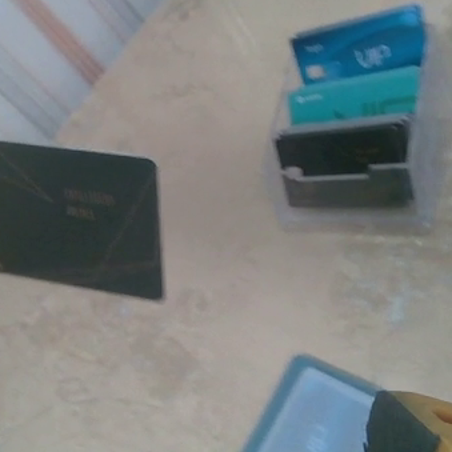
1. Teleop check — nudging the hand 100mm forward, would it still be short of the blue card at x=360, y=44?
yes
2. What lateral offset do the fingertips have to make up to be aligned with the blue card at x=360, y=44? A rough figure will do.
It comes to 5in right.
